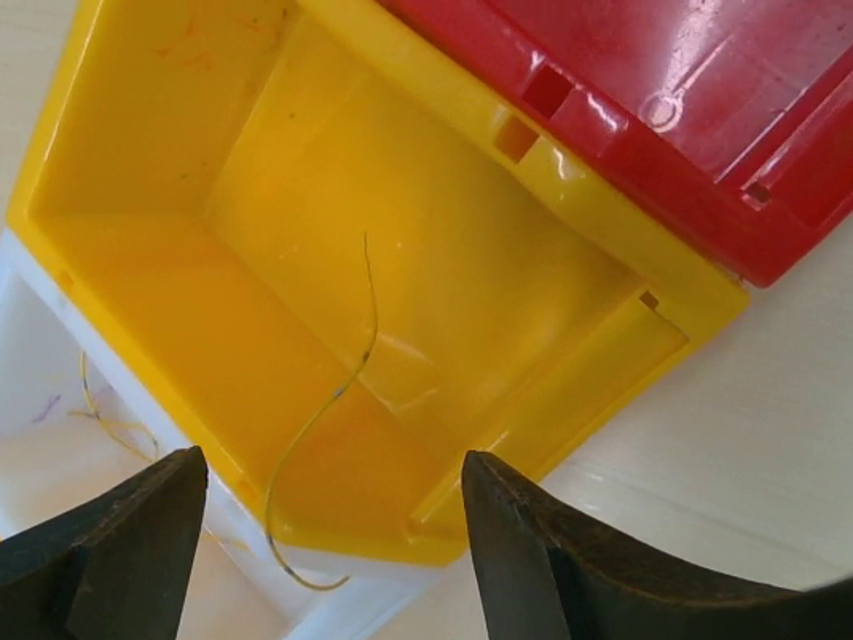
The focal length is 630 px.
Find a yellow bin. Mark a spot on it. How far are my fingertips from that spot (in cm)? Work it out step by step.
Where the fingertips would meet: pixel (332, 460), depth: about 14.9 cm
Yellow bin: pixel (227, 147), depth: about 23.6 cm
Ahead = object depth - fingertip depth = 23.6 - 14.9 = 8.7 cm
Right of the fingertips: about -4.3 cm
Down from the fingertips: about -10.9 cm
Straight-line distance = sqrt(ahead^2 + right^2 + down^2) = sqrt(8.7^2 + (-4.3)^2 + (-10.9)^2) = 14.6 cm
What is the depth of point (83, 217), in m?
0.210
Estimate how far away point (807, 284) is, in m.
0.165
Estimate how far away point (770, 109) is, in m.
0.156
